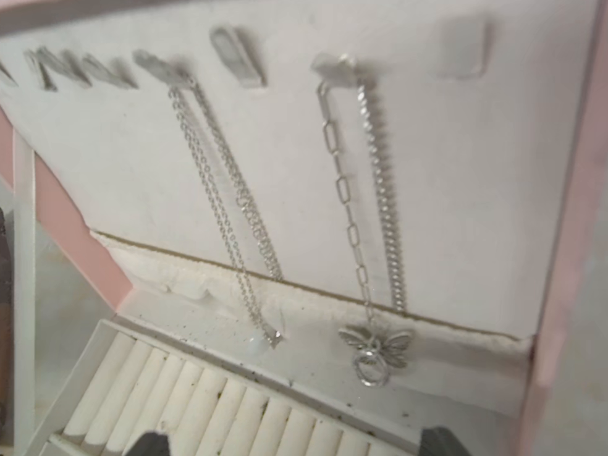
nearest pick (the hook @ (x=162, y=68), pixel (x=203, y=319)) ... the hook @ (x=162, y=68)
camera depth of pixel (x=354, y=56) ... 9.3 cm
pixel (x=140, y=427) range from camera ... 22.4 cm
pixel (x=80, y=388) depth ... 24.1 cm
depth at pixel (x=310, y=181) ... 13.1 cm
depth reading for pixel (x=115, y=103) ... 14.4 cm
pixel (x=313, y=201) depth value ... 13.6 cm
3D distance between pixel (x=354, y=56) and the hook @ (x=162, y=68) ... 6.0 cm
